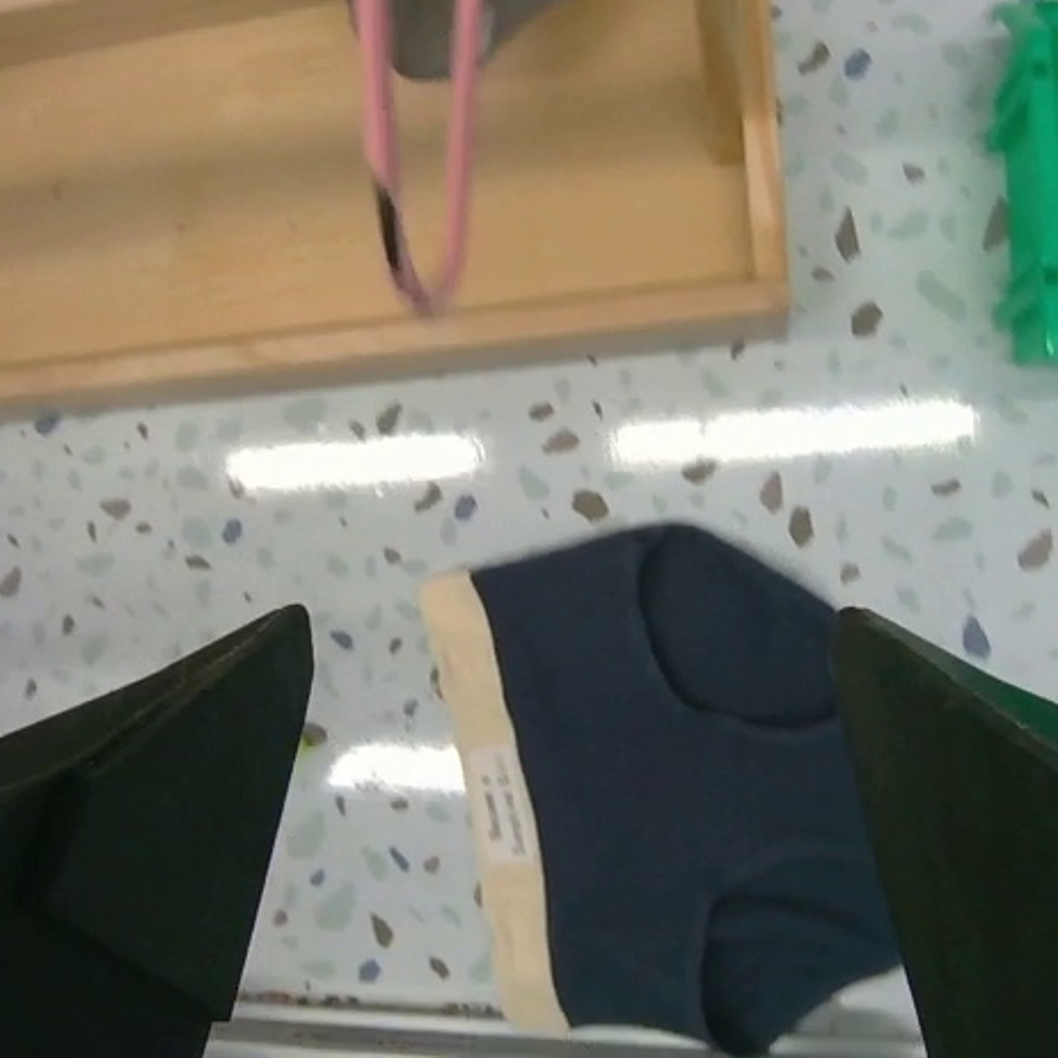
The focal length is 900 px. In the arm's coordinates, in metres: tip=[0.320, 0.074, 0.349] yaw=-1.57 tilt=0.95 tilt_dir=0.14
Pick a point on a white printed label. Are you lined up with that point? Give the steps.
White printed label: at (504, 823)
Where the gripper would land if lowered vertically: (699, 595)
Offset right in the picture ≈ -0.109 m
Offset up in the picture ≈ -0.128 m
Picture right, in the arm's axes = (cos(yaw), sin(yaw)) = (cos(-1.57), sin(-1.57)) = (0.001, -1.000)
Picture up, in the arm's axes = (-sin(yaw), cos(yaw)) = (1.000, 0.001)
Move = offset right × picture right + offset up × picture up = -0.109 × (0.001, -1.000) + (-0.128) × (1.000, 0.001) = (-0.128, 0.109) m
New position = tip + move = (0.320, 0.074) + (-0.128, 0.109) = (0.192, 0.183) m
Distance to move = √((-0.128)² + 0.109²) = 0.168 m
Lined up (within 0.02 m)? 0.168 ≥ 0.02, so no
